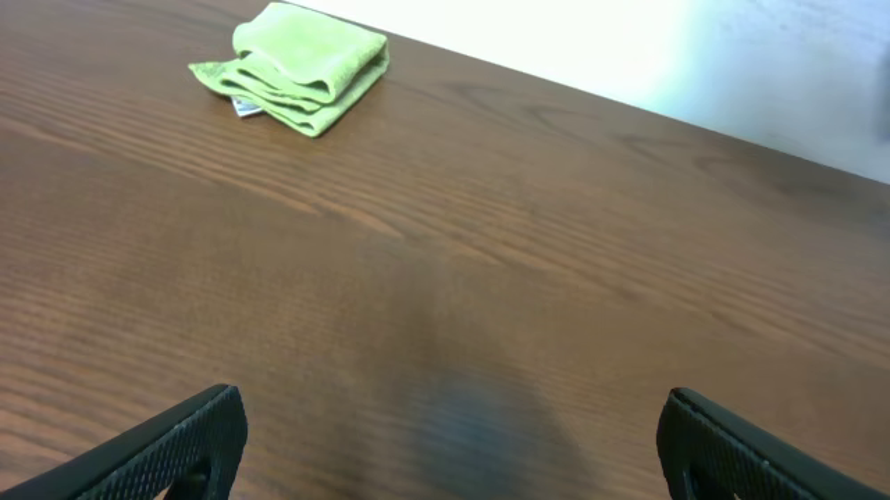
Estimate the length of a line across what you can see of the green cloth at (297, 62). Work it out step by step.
True size ≈ 12.4 cm
Edges: (234, 33), (364, 93)
Size in the image = sqrt((364 - 234)^2 + (93 - 33)^2) = 143 px
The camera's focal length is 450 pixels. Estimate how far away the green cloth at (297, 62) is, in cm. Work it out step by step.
Distance from the camera = focal length * true size / size in the image = 450 * 12.4 / 143 = 39.0 cm
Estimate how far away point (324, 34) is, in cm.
42.3
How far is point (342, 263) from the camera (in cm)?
29.0
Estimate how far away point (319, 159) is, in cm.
35.6
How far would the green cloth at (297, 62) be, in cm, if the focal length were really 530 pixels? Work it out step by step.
Distance from the camera = focal length * true size / size in the image = 530 * 12.4 / 143 = 46.0 cm
